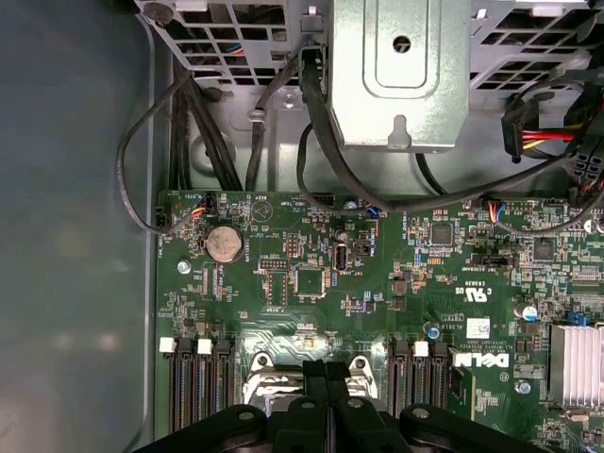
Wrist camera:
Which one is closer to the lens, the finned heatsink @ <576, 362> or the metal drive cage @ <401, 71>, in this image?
the metal drive cage

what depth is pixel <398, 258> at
8.3 inches

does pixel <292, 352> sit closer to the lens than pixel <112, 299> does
nope

